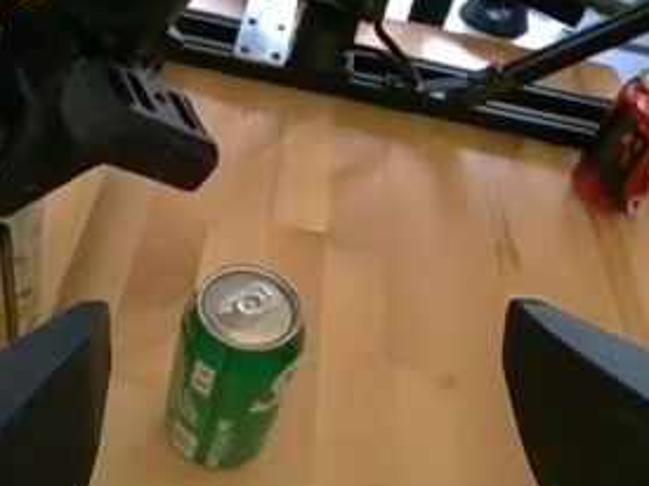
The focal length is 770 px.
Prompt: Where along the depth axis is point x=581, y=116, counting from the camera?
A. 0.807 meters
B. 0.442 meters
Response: A

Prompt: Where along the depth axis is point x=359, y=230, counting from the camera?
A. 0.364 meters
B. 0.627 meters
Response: B

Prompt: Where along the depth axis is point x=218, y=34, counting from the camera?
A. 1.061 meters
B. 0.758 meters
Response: B

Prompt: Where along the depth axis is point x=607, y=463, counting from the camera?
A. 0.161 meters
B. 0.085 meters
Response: B

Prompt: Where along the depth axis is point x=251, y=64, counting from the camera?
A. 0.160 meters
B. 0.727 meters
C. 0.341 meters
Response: B

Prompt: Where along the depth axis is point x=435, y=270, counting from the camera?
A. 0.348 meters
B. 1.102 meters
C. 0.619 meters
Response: C

